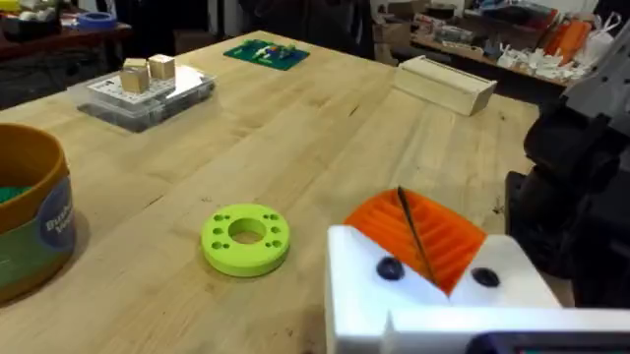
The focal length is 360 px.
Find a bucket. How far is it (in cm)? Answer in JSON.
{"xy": [29, 221], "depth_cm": 26.1}
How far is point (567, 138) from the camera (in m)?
0.373
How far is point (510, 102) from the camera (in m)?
0.825
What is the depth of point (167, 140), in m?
0.509
